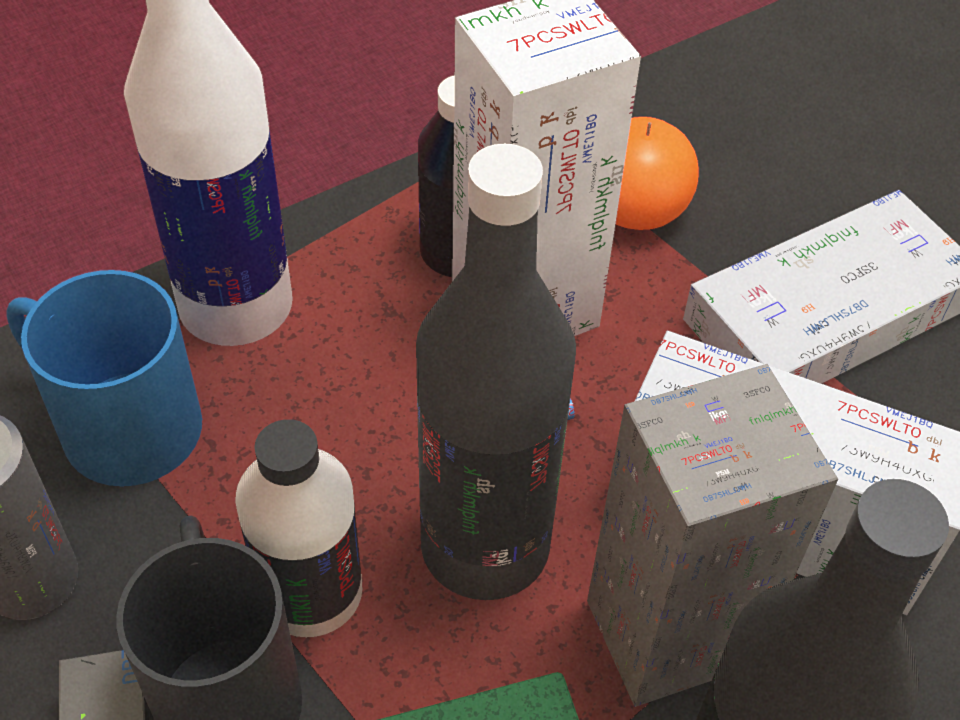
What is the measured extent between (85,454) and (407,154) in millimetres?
1314

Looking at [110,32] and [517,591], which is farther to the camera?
[110,32]

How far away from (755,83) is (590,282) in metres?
0.300

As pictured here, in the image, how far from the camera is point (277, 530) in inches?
25.30

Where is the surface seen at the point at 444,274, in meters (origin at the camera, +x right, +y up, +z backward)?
(-0.024, 0.058, -0.891)

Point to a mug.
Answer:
[209,633]

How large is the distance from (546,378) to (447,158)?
0.843 feet

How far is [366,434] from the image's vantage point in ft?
2.659

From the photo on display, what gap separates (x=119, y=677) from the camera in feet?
2.194

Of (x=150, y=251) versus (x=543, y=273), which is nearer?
(x=543, y=273)

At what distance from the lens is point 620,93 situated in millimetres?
702

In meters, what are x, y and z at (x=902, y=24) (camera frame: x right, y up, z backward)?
(0.347, 0.275, -1.073)

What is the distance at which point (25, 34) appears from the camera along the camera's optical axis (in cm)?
216.8

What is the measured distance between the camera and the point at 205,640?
28.09 inches

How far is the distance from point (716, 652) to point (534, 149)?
28.4 cm

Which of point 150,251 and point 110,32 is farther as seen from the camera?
point 110,32

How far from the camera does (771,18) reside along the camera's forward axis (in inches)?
42.27

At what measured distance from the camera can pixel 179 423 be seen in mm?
770
